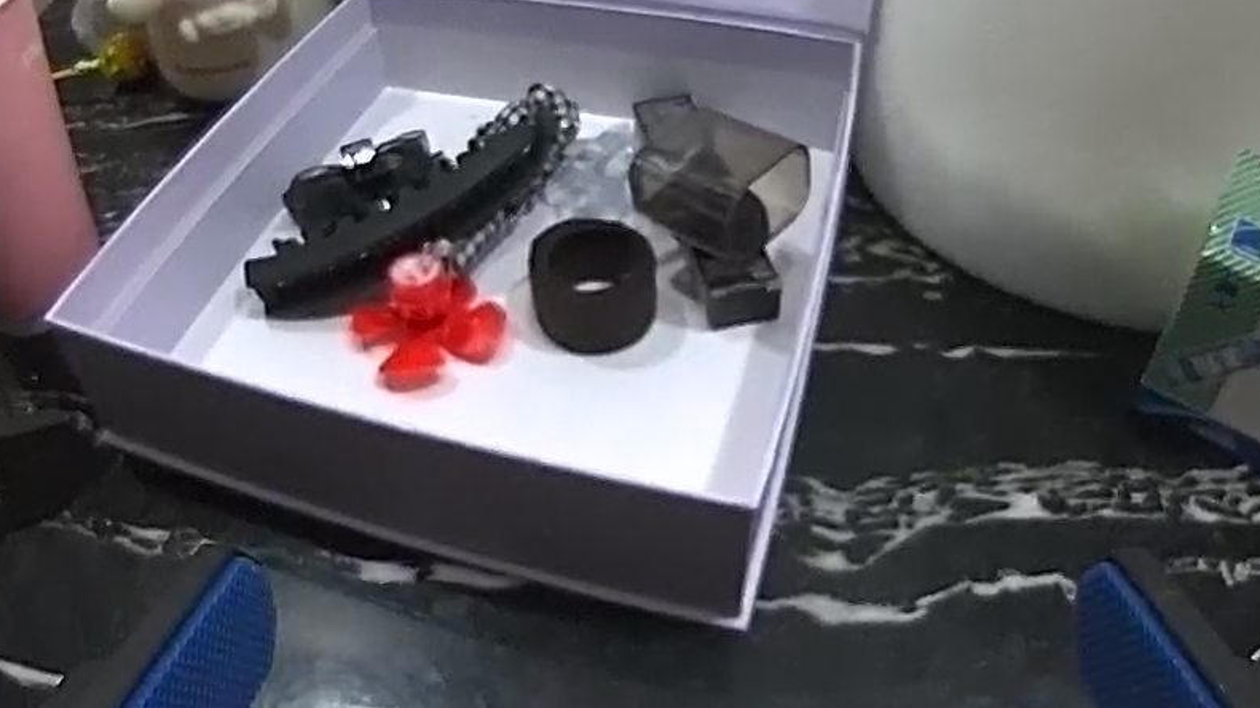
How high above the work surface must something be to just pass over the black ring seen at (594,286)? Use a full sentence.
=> The top of the black ring seen at (594,286) is 3.1 cm above the work surface.
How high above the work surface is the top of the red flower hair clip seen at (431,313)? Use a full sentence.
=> The top of the red flower hair clip seen at (431,313) is 3.2 cm above the work surface.
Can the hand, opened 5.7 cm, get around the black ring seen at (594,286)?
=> yes
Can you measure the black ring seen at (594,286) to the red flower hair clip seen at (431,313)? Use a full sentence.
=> Measured in 3D, the distance from the black ring seen at (594,286) to the red flower hair clip seen at (431,313) is 5.9 cm.
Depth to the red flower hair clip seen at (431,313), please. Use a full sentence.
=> The camera's distance to the red flower hair clip seen at (431,313) comes out to 31.9 cm.
